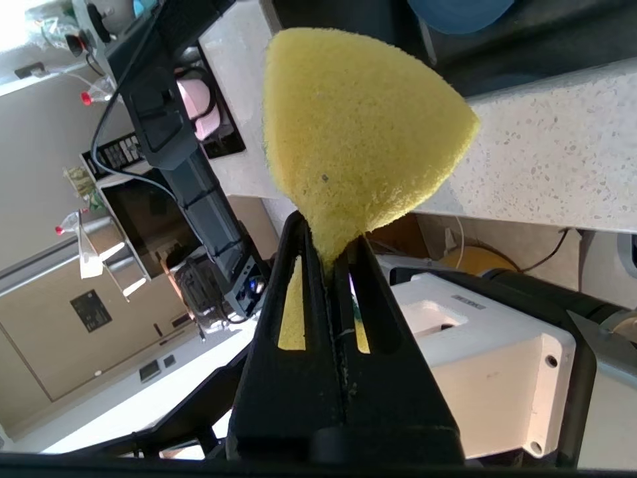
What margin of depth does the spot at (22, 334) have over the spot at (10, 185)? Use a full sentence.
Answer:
Along the depth axis, the spot at (22, 334) lies beyond the spot at (10, 185) by 1.96 m.
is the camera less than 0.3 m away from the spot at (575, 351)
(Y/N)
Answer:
N.
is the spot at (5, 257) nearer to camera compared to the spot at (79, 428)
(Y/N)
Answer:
Y.
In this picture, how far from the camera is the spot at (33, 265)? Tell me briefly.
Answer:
The depth at the spot at (33, 265) is 1.79 m.
